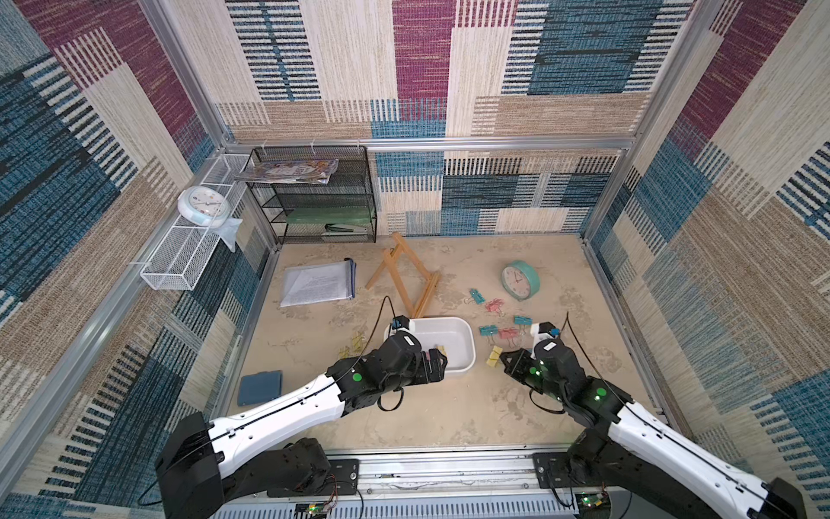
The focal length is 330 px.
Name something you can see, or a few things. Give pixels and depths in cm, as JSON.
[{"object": "teal binder clip", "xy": [477, 297], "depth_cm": 104.4}, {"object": "white wire mesh basket", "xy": [208, 206], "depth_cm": 76.8}, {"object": "wooden easel stand", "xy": [390, 255], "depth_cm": 87.4}, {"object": "black mesh shelf rack", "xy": [298, 212], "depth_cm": 111.6}, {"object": "black stapler on shelf", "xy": [331, 229], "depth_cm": 112.7}, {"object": "magazine on shelf top", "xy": [310, 171], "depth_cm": 87.9}]
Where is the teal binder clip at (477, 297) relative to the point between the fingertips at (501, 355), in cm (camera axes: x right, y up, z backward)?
-1.7, 12.4, -23.5
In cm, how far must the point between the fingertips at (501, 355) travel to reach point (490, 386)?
12.6
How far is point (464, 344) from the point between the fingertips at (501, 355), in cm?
15.4
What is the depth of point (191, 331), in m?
0.813
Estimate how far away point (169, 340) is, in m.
0.748
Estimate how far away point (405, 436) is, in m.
0.808
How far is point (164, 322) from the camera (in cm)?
73.3
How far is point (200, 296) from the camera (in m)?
0.852
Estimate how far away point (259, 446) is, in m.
0.454
